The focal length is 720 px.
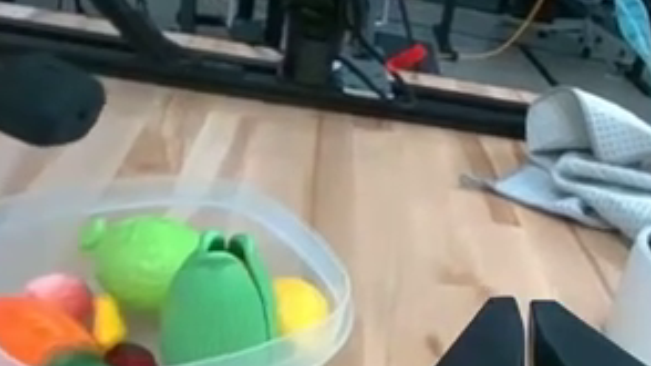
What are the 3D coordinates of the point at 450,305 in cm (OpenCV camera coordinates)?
(8.0, 7.8, 45.3)

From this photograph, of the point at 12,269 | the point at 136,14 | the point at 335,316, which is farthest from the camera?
the point at 136,14

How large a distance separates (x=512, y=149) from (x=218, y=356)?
0.485 meters

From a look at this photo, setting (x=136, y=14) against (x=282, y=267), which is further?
(x=136, y=14)

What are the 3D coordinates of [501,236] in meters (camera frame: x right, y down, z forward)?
(0.137, 0.041, 0.544)

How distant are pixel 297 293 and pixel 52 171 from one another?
0.251 metres

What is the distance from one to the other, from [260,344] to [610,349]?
24.6cm

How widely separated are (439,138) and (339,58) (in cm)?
13.1

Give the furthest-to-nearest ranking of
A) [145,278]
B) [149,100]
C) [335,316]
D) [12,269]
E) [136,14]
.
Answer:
[136,14] > [149,100] > [12,269] > [145,278] > [335,316]

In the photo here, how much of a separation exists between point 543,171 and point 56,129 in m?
0.434

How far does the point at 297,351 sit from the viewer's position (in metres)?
0.321

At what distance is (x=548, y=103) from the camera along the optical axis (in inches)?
27.13

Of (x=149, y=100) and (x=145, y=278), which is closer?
(x=145, y=278)

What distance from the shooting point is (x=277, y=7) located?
2.403 feet

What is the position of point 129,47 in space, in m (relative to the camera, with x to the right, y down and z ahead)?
(-0.186, -0.132, 0.766)

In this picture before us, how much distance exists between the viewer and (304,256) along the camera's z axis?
0.396m

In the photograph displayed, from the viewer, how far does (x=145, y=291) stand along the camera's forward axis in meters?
0.366

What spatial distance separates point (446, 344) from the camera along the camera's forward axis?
16.27 inches

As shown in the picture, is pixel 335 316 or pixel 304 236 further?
pixel 304 236

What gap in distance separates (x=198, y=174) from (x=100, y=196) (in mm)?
143

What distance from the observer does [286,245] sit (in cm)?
41.2

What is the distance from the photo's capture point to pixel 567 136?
2.209 ft

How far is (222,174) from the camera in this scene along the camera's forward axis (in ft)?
1.904
